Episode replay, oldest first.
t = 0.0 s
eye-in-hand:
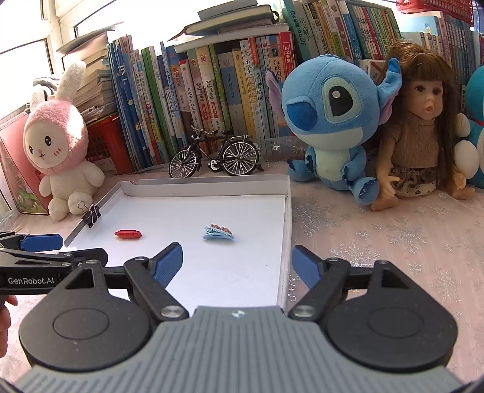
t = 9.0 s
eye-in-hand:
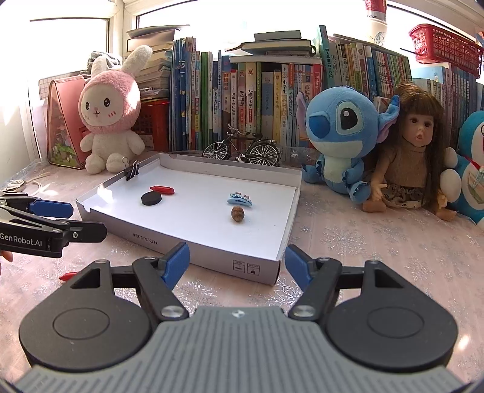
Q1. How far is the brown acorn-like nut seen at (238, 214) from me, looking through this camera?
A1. 29.6cm

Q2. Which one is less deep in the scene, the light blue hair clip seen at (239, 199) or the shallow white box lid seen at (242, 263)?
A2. the shallow white box lid

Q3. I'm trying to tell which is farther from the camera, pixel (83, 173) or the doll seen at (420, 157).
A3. pixel (83, 173)

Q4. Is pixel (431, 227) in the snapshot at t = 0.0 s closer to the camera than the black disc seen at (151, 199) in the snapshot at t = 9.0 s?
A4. yes

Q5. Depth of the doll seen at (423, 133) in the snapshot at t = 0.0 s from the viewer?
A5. 23.6cm

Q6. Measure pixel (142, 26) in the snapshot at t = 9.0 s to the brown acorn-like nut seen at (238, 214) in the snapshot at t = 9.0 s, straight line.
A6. 86.6cm

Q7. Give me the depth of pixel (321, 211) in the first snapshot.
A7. 28.3cm

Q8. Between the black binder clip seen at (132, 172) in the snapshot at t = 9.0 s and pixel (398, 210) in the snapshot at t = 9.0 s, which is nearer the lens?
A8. pixel (398, 210) in the snapshot at t = 9.0 s

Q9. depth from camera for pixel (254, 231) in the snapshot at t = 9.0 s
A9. 28.3cm

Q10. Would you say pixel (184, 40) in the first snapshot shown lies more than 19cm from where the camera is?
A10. yes

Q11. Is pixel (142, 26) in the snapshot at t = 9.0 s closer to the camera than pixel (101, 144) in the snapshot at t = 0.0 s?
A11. no

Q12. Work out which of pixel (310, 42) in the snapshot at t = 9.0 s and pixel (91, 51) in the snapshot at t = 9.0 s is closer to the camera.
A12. pixel (310, 42) in the snapshot at t = 9.0 s

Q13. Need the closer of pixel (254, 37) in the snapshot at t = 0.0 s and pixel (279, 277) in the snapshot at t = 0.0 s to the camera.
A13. pixel (279, 277) in the snapshot at t = 0.0 s

